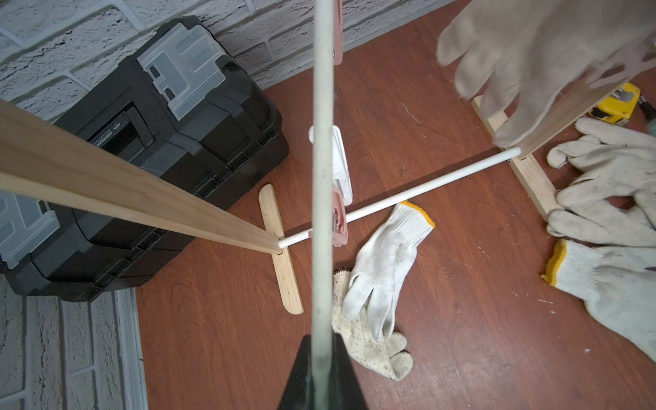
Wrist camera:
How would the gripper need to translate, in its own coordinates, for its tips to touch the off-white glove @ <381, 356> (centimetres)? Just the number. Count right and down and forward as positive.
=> (8.7, 24.8, 15.3)
